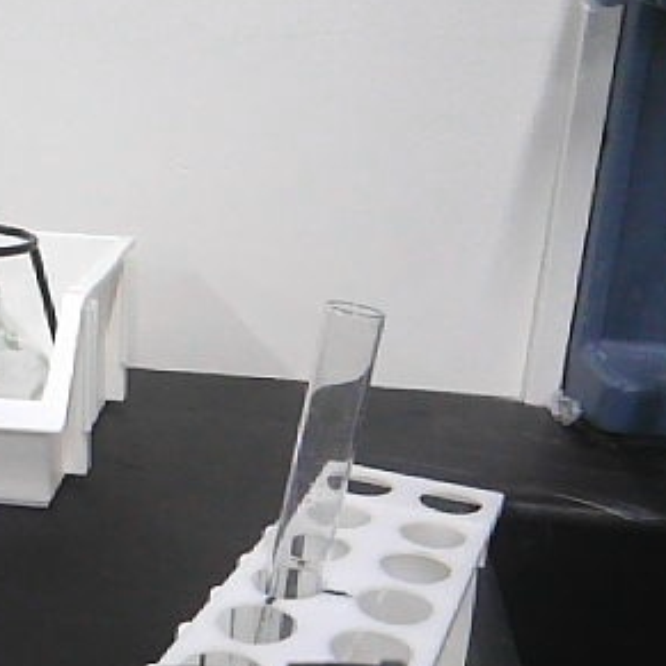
What is the depth value of the test tube?
about 32.9 cm
How wide does the test tube measure?
about 1.7 cm
